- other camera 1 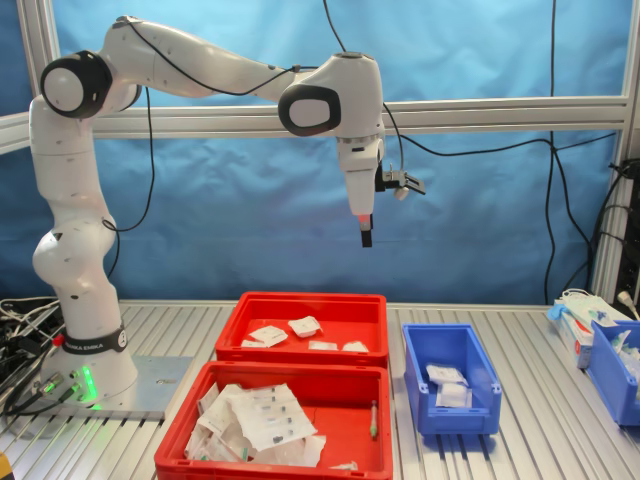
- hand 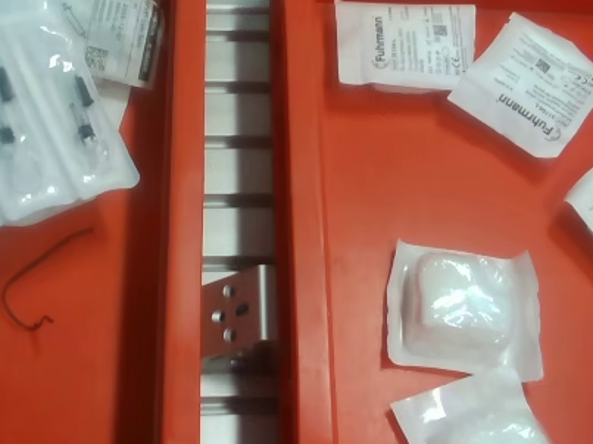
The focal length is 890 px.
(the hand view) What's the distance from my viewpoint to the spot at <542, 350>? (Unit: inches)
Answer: 19.3 inches
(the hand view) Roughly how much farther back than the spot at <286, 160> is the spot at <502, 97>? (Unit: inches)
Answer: 3.3 inches
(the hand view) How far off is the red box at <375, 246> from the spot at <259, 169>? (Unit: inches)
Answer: 3.2 inches
